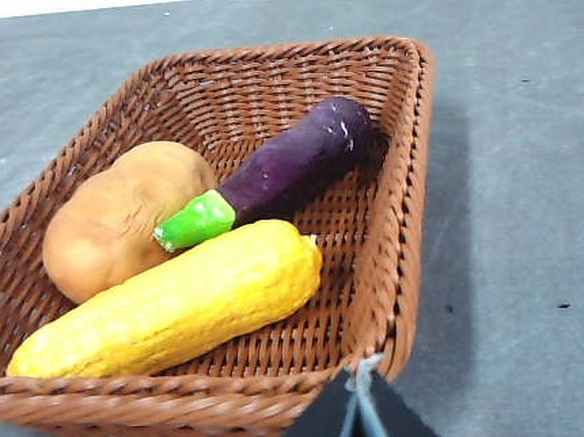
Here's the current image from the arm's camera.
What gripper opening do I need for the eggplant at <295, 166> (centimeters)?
3.3
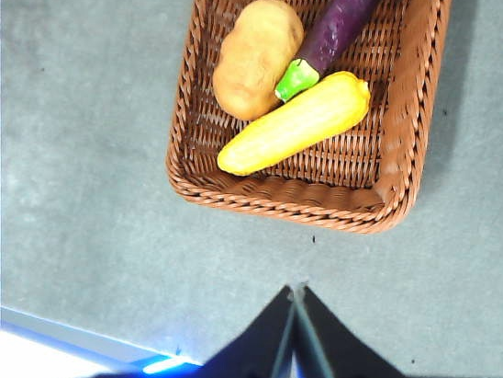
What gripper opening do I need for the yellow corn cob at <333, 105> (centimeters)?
3.5
